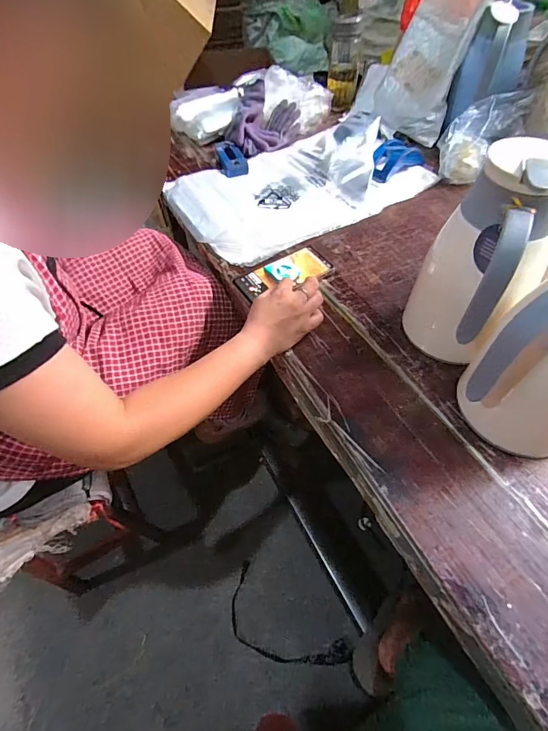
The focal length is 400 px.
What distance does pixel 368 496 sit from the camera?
0.478m

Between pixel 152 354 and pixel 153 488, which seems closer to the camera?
pixel 152 354

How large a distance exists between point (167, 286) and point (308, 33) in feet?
7.994

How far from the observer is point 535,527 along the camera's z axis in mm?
423

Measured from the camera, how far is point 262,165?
87.5 cm

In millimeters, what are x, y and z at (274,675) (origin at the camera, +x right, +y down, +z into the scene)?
(2, 689, 906)

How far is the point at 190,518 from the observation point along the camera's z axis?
107.7cm

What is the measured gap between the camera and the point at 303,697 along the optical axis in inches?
34.47

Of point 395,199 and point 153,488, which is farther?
point 153,488

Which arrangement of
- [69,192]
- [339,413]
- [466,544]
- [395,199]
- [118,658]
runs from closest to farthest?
[466,544]
[339,413]
[69,192]
[395,199]
[118,658]

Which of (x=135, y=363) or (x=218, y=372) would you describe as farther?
(x=135, y=363)

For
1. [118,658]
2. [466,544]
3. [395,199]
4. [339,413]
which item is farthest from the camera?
[118,658]

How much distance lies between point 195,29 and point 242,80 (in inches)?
24.83

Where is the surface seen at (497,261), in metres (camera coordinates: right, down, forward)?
(0.215, -0.100, 0.389)

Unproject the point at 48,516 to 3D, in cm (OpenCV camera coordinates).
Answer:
(-35.8, 24.0, 64.4)

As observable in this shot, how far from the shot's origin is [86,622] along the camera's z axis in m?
0.950

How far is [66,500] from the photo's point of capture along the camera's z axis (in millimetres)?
660

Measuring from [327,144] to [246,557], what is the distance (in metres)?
1.041

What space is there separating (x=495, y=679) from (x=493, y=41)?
1051 mm

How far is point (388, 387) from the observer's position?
535 millimetres

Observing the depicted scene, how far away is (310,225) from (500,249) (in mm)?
417

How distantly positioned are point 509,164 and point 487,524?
0.362 m

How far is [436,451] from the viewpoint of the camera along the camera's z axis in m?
0.482
